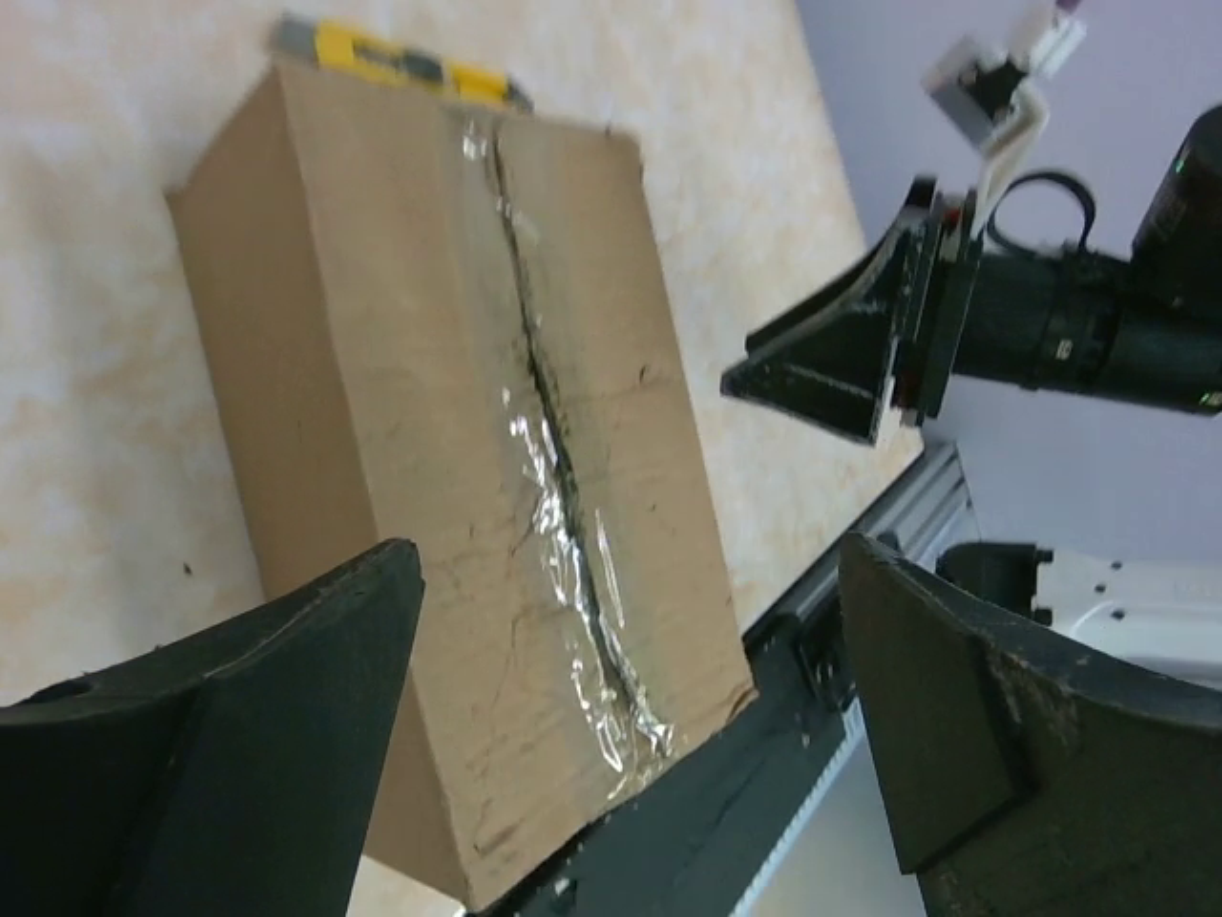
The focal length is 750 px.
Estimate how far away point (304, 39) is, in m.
0.340
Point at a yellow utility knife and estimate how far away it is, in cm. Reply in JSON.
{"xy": [325, 42], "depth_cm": 34.1}
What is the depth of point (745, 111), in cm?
61.9
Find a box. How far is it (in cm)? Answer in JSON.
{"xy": [426, 276], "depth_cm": 25.1}
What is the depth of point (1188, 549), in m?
0.736
